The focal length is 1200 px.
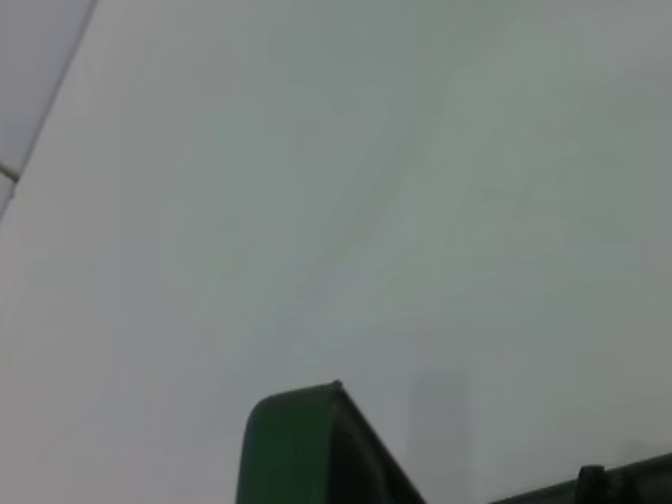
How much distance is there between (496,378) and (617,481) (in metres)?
0.046

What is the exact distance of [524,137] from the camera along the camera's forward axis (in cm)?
30.5

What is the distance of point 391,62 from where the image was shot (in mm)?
357

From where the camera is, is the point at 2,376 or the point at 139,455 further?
the point at 2,376

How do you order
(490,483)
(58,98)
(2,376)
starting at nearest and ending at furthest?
1. (490,483)
2. (2,376)
3. (58,98)

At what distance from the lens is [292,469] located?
0.196m

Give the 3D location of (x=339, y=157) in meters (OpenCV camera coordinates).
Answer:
(0.001, -0.027, 0.348)

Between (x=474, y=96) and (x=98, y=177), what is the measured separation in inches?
6.23

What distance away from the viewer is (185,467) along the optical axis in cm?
32.0

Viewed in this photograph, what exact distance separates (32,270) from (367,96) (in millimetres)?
140

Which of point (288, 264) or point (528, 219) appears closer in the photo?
point (528, 219)

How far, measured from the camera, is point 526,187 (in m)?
0.295

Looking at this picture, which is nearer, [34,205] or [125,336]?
[125,336]

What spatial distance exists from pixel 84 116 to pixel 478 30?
0.178m

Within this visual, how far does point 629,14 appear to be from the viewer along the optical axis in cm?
30.5

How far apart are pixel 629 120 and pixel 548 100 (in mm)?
28

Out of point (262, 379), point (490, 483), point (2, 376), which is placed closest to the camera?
point (490, 483)

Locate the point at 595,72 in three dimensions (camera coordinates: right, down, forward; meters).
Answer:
(0.066, -0.045, 0.301)

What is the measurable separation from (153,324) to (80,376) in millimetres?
30

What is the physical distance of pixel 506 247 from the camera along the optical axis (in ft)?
0.950

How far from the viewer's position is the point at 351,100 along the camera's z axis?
359 mm

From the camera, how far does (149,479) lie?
32.6 cm

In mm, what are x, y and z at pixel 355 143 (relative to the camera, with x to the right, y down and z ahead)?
(6, -31, 347)
